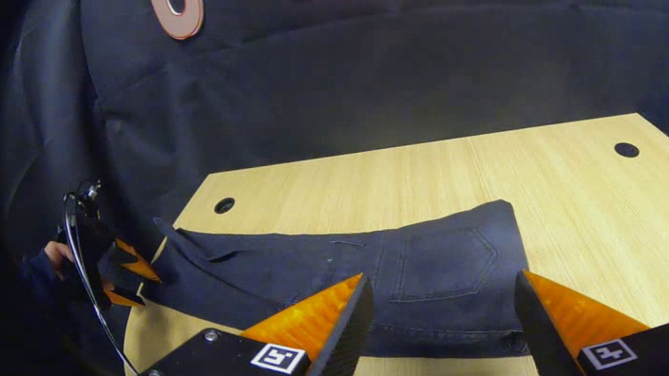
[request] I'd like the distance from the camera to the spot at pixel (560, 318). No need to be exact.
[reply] 8 cm
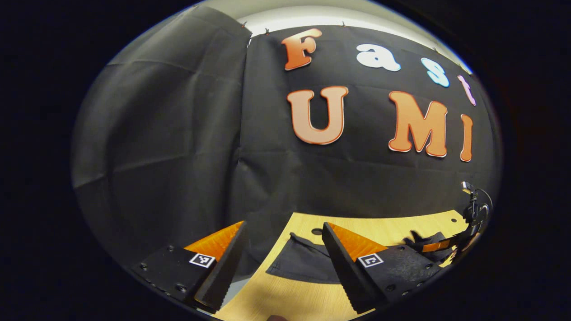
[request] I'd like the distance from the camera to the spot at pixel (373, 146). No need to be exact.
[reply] 57 cm
